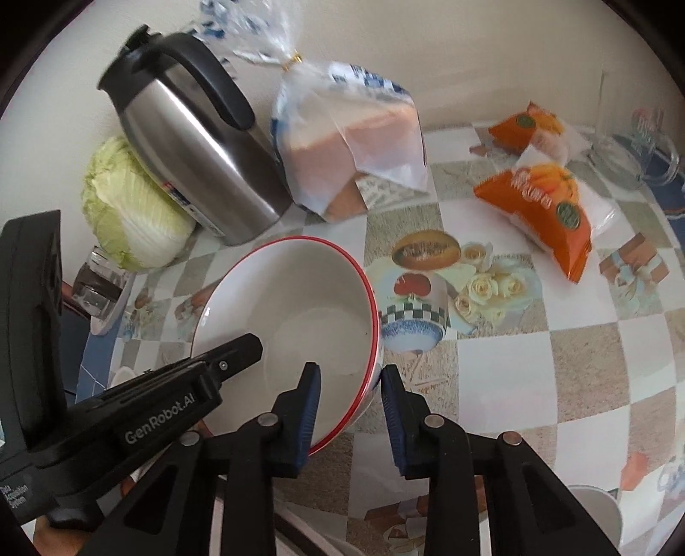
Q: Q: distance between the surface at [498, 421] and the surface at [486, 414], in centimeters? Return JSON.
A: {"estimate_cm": 0.9}
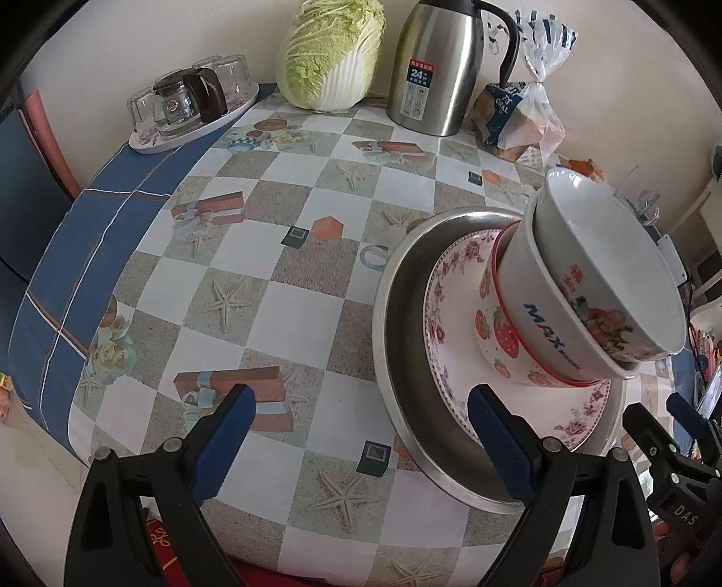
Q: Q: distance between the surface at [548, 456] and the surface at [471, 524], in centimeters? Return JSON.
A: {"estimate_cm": 16.2}
